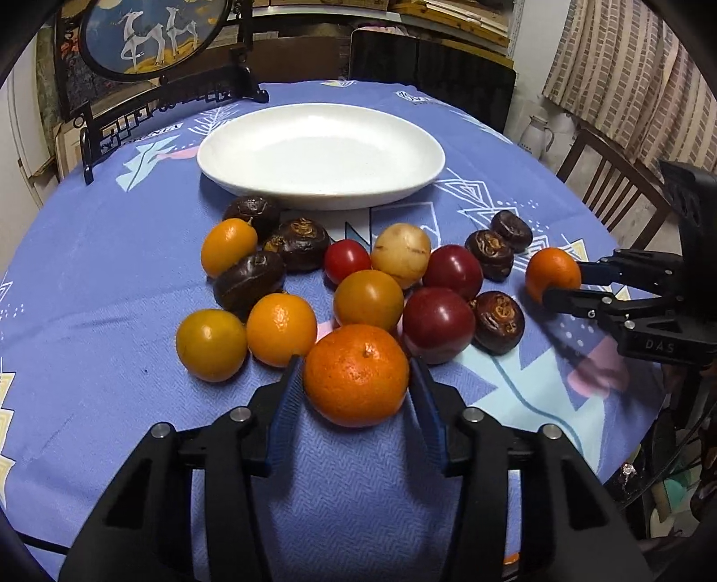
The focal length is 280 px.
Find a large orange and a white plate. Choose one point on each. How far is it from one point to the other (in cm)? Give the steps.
Large orange: at (357, 368), depth ≈ 10.0 cm
White plate: at (314, 156), depth ≈ 26.6 cm
Difference in the image plane ≈ 18.0 cm
Depth difference = 26.6 - 10.0 = 16.6 cm
Total distance = √(difference in the image plane² + depth difference²) = √(18.0² + 16.6²) = 24.5 cm
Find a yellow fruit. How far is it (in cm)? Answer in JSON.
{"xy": [210, 340], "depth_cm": 10.9}
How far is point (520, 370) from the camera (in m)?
0.145
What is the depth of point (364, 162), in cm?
26.7
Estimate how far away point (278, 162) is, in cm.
25.3
